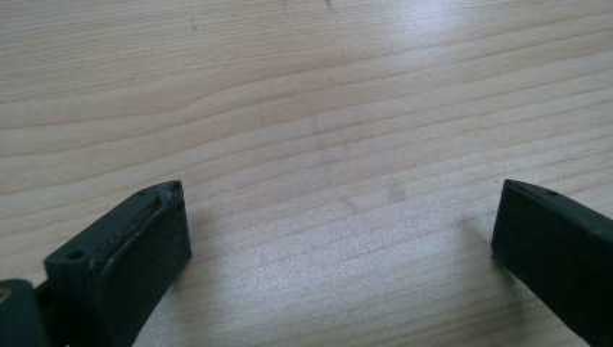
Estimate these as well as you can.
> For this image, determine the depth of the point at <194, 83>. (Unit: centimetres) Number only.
13.6
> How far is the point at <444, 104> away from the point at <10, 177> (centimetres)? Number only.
17.4
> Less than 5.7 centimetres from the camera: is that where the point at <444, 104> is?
No.
